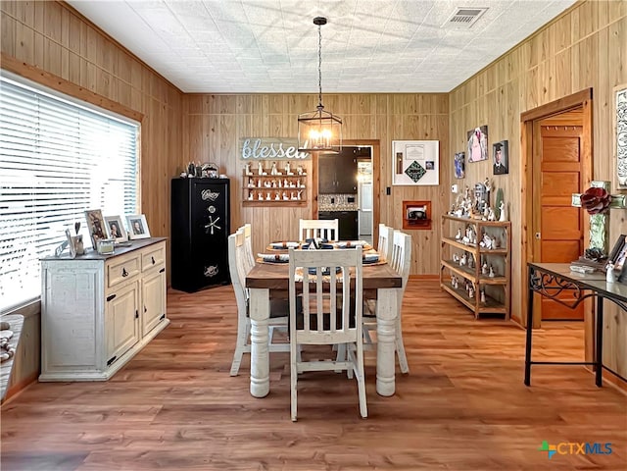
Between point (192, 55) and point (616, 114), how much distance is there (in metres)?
3.96

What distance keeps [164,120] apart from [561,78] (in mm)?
4637

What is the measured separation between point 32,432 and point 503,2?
169 inches

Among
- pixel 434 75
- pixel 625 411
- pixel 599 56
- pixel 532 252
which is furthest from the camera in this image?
pixel 434 75

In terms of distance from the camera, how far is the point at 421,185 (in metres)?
6.98

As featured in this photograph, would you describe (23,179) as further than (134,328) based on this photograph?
No

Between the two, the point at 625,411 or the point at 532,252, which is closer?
the point at 625,411

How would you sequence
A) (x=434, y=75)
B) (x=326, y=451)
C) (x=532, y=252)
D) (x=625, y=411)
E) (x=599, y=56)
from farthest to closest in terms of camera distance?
(x=434, y=75) → (x=532, y=252) → (x=599, y=56) → (x=625, y=411) → (x=326, y=451)

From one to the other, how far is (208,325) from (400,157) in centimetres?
391

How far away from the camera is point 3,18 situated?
9.39 feet

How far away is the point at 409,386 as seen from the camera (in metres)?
3.10

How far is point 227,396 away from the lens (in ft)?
9.69

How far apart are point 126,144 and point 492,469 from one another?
179 inches

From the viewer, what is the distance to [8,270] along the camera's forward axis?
9.84ft

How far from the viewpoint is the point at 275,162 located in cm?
694

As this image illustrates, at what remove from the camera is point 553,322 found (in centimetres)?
474

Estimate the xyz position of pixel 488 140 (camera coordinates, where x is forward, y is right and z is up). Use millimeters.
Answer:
(5383, 2042, 1104)

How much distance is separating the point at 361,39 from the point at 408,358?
9.74 feet

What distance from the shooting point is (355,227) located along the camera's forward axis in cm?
886

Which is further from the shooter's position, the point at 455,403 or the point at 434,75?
the point at 434,75

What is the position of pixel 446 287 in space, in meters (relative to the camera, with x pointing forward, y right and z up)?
(5.91, 1.70, -0.66)

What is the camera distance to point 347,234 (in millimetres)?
8844

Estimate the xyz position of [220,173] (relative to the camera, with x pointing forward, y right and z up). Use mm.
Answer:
(6918, -1390, 934)
